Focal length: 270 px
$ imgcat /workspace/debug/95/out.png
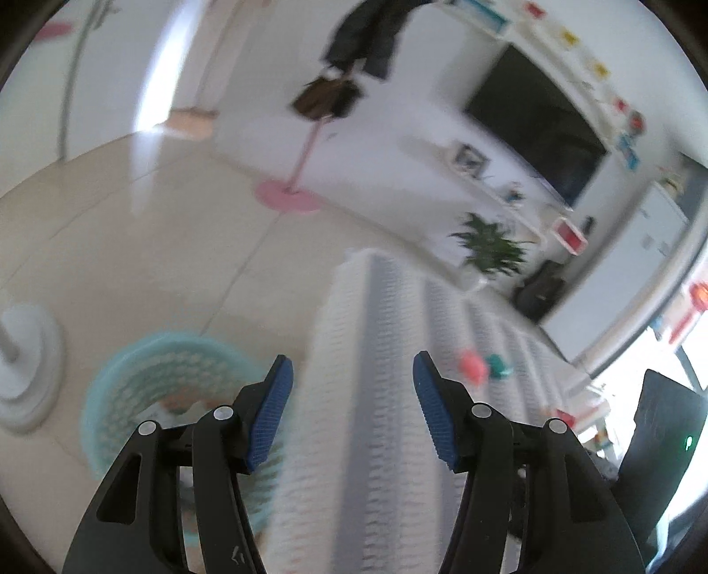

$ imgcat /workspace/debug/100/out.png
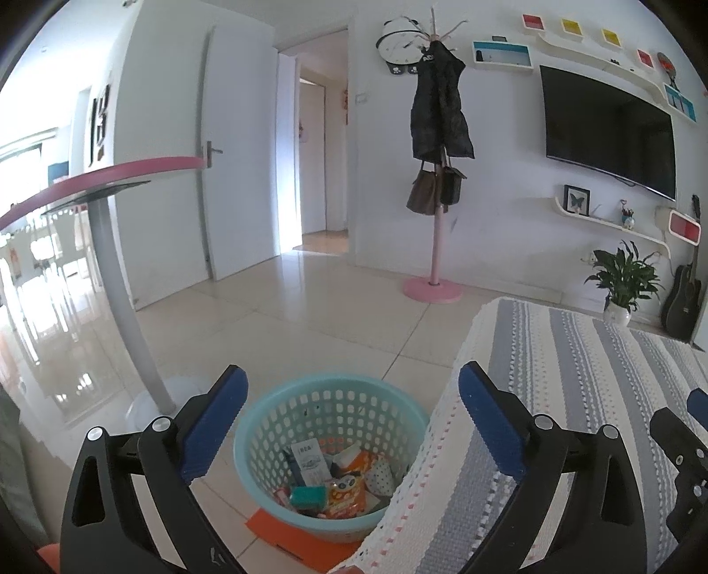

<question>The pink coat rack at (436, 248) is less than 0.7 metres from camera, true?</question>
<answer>no</answer>
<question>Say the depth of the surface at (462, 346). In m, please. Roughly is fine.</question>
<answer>0.45</answer>
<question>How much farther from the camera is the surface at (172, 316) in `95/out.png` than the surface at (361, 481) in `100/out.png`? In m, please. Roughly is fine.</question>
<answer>0.32</answer>
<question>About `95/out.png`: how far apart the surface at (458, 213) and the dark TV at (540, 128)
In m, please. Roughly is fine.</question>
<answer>0.82</answer>
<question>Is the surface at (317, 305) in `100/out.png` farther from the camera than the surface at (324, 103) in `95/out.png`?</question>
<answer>yes</answer>
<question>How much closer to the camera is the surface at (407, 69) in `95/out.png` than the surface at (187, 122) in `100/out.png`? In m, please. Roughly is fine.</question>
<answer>0.23</answer>
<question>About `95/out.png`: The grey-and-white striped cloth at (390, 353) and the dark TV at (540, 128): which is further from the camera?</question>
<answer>dark TV</answer>
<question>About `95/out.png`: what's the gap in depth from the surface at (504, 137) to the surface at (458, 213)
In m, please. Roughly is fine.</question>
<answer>0.41</answer>
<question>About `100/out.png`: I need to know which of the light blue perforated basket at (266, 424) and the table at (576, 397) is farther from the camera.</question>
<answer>light blue perforated basket</answer>
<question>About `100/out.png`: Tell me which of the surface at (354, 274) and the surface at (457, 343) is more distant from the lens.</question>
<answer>surface at (354, 274)</answer>
